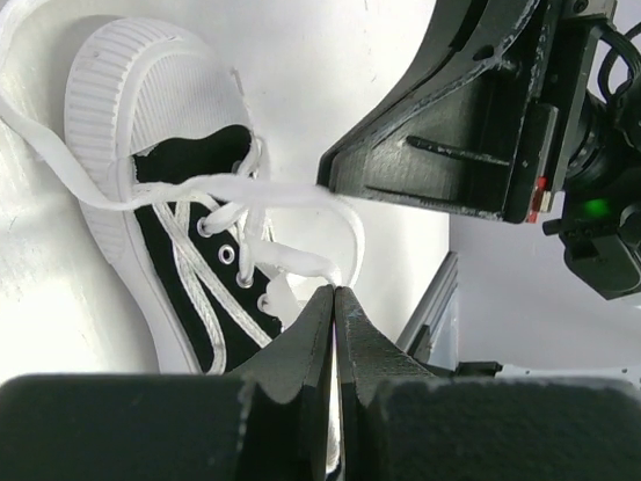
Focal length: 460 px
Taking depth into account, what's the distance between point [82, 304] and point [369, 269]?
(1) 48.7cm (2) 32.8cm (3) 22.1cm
(2)
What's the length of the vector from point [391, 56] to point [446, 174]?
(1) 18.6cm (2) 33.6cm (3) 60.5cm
(2)
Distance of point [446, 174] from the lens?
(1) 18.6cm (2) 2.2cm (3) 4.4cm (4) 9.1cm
(1)
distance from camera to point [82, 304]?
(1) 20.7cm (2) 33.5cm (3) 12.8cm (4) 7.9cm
(1)
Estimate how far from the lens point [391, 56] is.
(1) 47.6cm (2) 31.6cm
(1)
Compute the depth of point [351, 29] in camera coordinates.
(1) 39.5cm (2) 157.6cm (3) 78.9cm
(1)
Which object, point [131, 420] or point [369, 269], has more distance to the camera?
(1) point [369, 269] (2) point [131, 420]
(1)
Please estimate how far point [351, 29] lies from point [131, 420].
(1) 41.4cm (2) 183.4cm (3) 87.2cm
(1)
